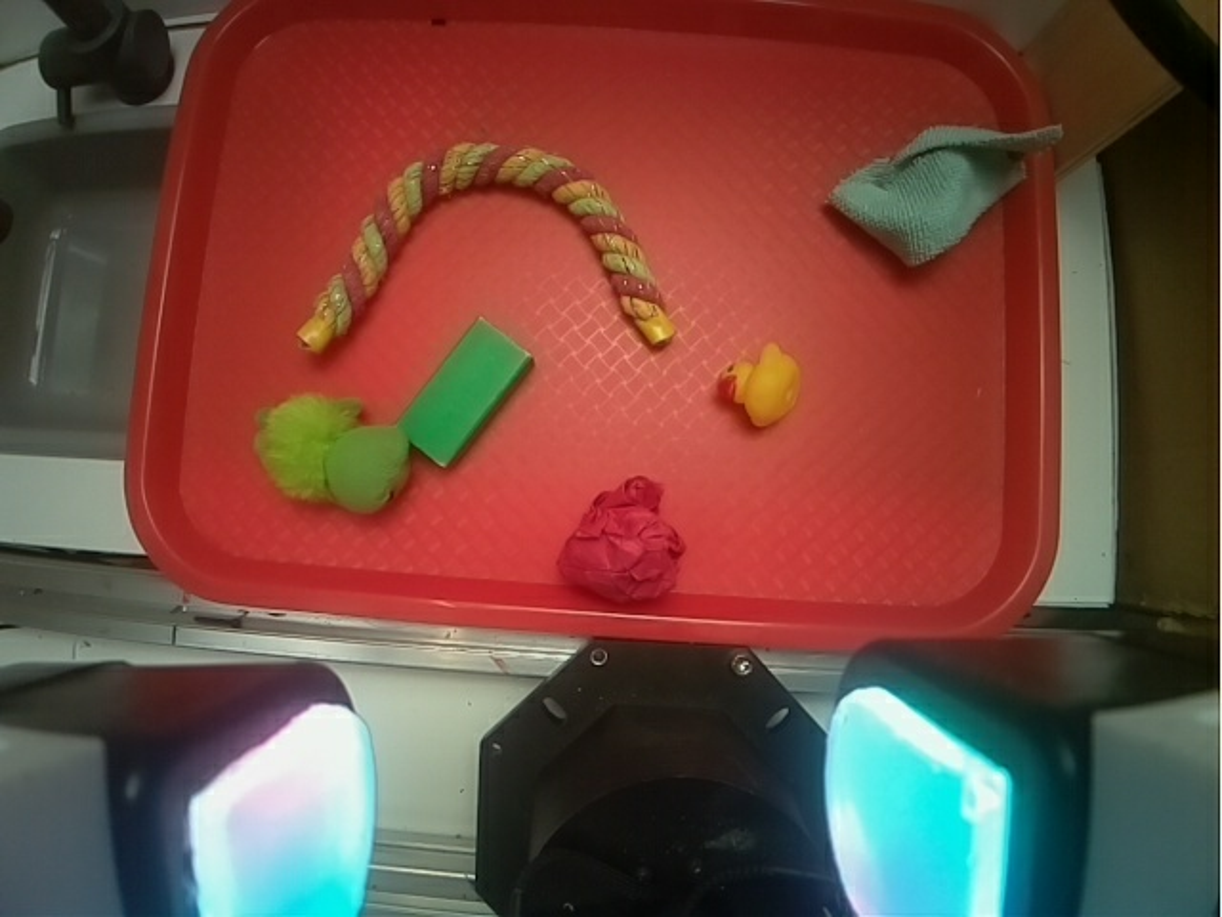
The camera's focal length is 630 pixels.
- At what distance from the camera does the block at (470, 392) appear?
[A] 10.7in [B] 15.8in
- [A] 10.7in
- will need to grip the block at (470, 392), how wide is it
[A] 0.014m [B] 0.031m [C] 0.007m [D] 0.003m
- [B] 0.031m
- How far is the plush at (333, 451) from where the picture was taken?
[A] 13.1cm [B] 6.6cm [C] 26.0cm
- [C] 26.0cm
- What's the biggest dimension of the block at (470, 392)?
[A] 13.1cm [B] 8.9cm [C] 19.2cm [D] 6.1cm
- [D] 6.1cm
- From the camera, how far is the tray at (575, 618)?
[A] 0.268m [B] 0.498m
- [A] 0.268m
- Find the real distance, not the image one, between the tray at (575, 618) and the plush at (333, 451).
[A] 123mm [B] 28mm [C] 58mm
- [A] 123mm
